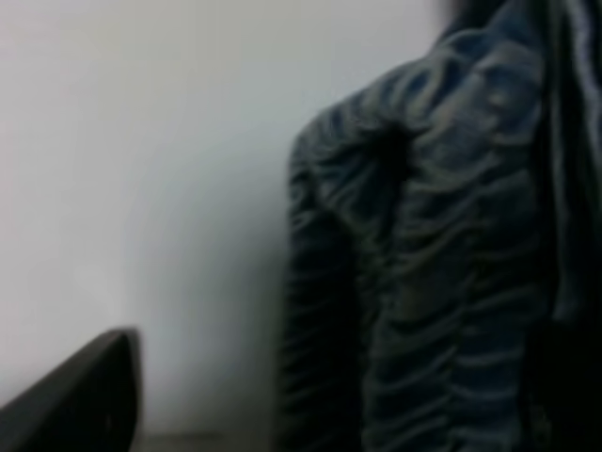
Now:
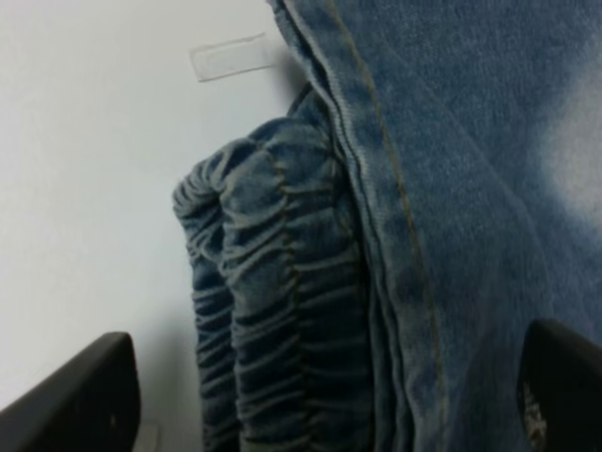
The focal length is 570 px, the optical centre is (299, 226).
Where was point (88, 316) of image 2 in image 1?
[154, 285]
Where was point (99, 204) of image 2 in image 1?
[183, 131]
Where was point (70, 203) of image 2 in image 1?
[144, 124]
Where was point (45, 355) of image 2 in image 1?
[92, 333]
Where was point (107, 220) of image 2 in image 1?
[192, 155]
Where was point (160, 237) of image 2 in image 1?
[258, 187]
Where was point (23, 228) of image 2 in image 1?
[77, 151]
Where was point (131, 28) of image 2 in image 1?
out of view
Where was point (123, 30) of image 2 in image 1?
out of view
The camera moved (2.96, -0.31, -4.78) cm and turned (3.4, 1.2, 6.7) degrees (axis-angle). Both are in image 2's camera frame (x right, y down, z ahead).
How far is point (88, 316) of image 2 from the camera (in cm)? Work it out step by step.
In image 1: (154, 285)
Lens distortion: small
With the camera's turn undone = (154, 285) rotated by (-3.4, -1.2, -6.7) degrees = (150, 337)
Disparity in x = 150 - 88 = 62 px
Pixels from centre = 150 - 299 = -149 px
Depth = (focal length · move right - pixels from centre · move ahead) / disparity = (570 · 2.96 - (-149) · (-4.78)) / 62 = (1687.2 - 712.22) / 62 = 974.98 / 62 = 15.7 cm
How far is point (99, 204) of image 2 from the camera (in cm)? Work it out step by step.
In image 1: (183, 131)
Lens distortion: small
With the camera's turn undone = (183, 131) rotated by (-3.4, -1.2, -6.7) degrees = (163, 180)
Disparity in x = 163 - 99 = 64 px
Pixels from centre = 163 - 299 = -136 px
Depth = (focal length · move right - pixels from centre · move ahead) / disparity = (570 · 2.96 - (-136) · (-4.78)) / 64 = (1687.2 - 650.08) / 64 = 1037.12 / 64 = 16.2 cm
